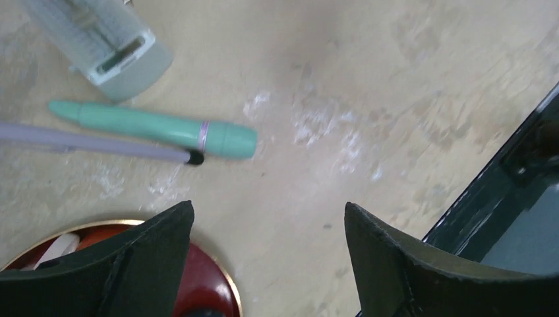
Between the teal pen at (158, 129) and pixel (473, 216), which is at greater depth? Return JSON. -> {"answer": "pixel (473, 216)"}
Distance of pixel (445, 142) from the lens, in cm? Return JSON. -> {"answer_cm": 47.0}
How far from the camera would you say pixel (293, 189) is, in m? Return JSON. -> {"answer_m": 0.407}
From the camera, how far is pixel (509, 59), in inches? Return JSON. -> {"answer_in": 19.6}
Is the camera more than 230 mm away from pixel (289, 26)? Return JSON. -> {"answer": true}
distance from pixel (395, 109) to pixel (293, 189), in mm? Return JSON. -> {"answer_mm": 207}
